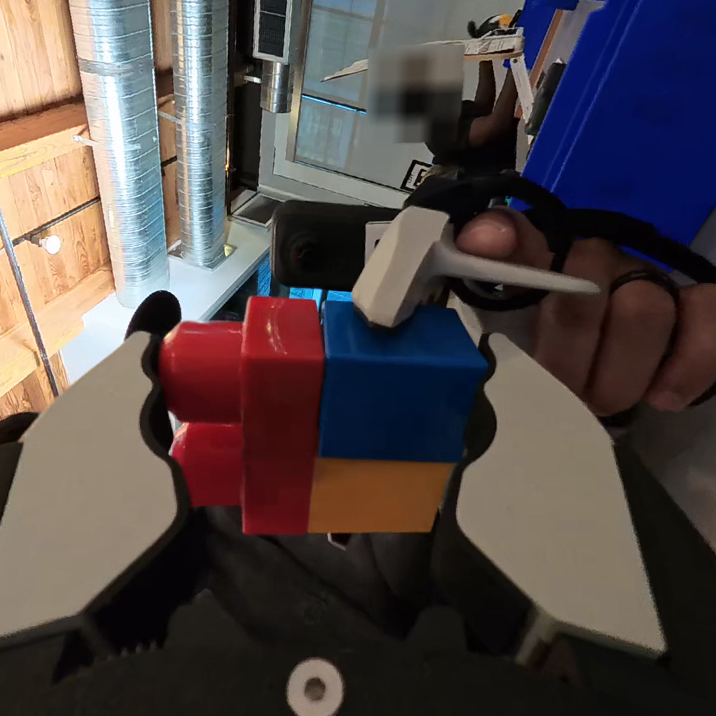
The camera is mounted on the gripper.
Quick one: depth of point (93, 141)?
2785 mm
Can you tell how far point (532, 527) is from the camera?
73 mm
I'd like the distance from the camera to point (589, 344).
172 mm
how far point (93, 141) from point (532, 527)
3465 mm
What depth does the camera see point (193, 301) at?
3773 mm
Relative to the camera, is point (321, 426) farther off than point (15, 120)? Answer yes or no.
no
what is distance of point (581, 81) to the camera
472 mm
